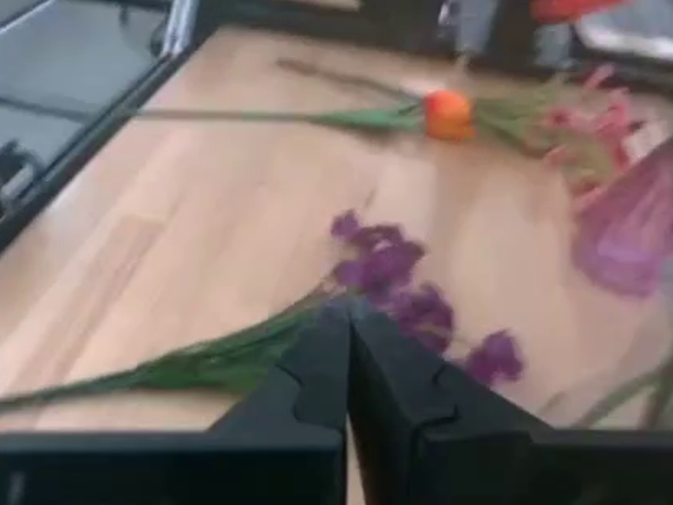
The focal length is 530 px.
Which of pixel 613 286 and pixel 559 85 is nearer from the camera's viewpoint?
pixel 613 286

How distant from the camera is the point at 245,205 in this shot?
399 millimetres

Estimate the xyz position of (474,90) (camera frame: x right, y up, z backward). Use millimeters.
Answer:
(145, 172, -572)

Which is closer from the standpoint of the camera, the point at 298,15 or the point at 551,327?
the point at 551,327

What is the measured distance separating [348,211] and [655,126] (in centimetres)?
37.6

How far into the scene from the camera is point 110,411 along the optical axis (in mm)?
267

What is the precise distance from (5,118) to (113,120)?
5.409ft

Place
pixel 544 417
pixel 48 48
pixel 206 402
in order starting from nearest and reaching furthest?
pixel 206 402
pixel 544 417
pixel 48 48

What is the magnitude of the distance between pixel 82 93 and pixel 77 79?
131 millimetres

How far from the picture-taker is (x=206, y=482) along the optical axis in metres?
0.034

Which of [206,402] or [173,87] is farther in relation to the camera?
[173,87]

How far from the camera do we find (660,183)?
13.78 inches

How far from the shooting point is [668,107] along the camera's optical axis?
0.596m

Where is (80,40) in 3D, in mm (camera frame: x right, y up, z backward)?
(-1142, 950, -2247)

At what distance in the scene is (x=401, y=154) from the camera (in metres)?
0.470

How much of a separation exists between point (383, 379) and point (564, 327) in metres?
0.309

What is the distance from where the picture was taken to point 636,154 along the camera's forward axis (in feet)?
1.699

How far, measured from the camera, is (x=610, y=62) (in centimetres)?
61.6

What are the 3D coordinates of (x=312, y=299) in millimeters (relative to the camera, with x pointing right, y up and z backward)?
(-15, -29, -329)

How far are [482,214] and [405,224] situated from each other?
0.212 feet

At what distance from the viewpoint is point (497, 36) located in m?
0.611

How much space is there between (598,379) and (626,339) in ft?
0.143

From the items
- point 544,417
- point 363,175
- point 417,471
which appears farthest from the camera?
point 363,175
